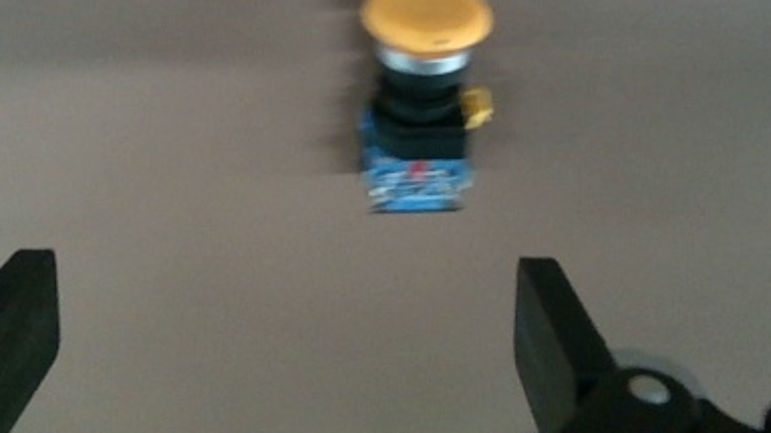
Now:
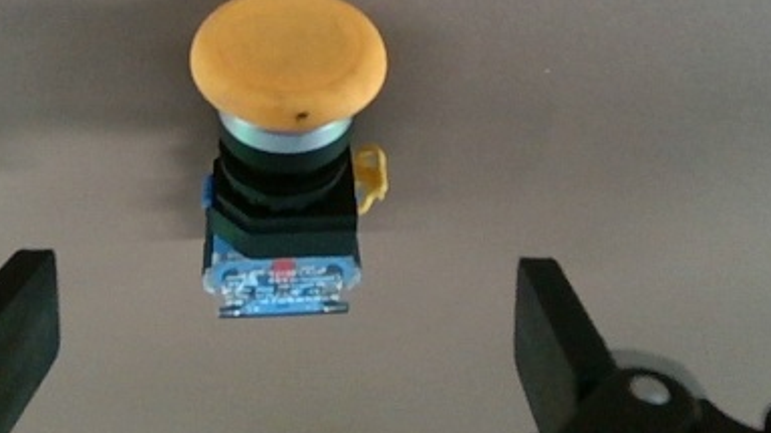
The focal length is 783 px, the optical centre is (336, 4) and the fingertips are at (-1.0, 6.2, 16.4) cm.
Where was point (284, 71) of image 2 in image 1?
[425, 19]
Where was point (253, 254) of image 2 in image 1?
[397, 156]
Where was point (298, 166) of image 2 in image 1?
[432, 85]
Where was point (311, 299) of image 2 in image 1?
[435, 197]
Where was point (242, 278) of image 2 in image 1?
[389, 178]
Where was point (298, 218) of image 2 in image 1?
[429, 128]
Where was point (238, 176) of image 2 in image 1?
[390, 94]
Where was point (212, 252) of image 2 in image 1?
[369, 156]
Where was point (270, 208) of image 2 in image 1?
[411, 120]
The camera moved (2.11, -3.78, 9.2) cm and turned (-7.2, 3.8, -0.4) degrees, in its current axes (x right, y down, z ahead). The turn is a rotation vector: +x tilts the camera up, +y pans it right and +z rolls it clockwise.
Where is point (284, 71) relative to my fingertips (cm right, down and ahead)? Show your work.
Match in image 1: (425, 19)
Lens distortion: small
Without the rotation = (425, 19) rotated by (7.2, -3.8, 0.4) degrees = (373, -79)
Disparity in y = -79 - 71 = -150 px
Pixels from centre = -79 - 4 = -83 px
Depth = (focal length * move down - pixels from centre * move ahead) / disparity = (783 * (-3.78) - (-83) * 9.2) / (-150) = (-2959.74 - (-763.6)) / (-150) = -2196.14 / (-150) = 14.6 cm
Right of the camera = (x - centre x) * depth / focal length = (284 - 336) * 14.6 / 783 = -1.0 cm
Down from the camera = (y - centre y) * depth / focal length = (71 - 4) * 14.6 / 783 = 1.2 cm
From the fingertips = (right, down, depth) - fingertips = (-1.0, 1.2, 14.6) - (-1.0, 6.2, 16.4) = (0.0, -5.0, -1.8) cm
Would closing now pinch that exact spot? no
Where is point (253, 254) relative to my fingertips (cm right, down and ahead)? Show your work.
Match in image 1: (397, 156)
Lens distortion: small
Without the rotation = (397, 156) rotated by (7.2, -3.8, 0.4) degrees = (344, 56)
Disparity in y = 56 - 254 = -198 px
Pixels from centre = 56 - 4 = 52 px
Depth = (focal length * move down - pixels from centre * move ahead) / disparity = (783 * (-3.78) - 52 * 9.2) / (-198) = (-2959.74 - 478.4) / (-198) = -3438.14 / (-198) = 17.4 cm
Right of the camera = (x - centre x) * depth / focal length = (253 - 336) * 17.4 / 783 = -1.8 cm
Down from the camera = (y - centre y) * depth / focal length = (254 - 4) * 17.4 / 783 = 5.6 cm
From the fingertips = (right, down, depth) - fingertips = (-1.8, 5.6, 17.4) - (-1.0, 6.2, 16.4) = (-0.8, -0.6, 1.0) cm
Would closing now pinch that exact spot? maybe
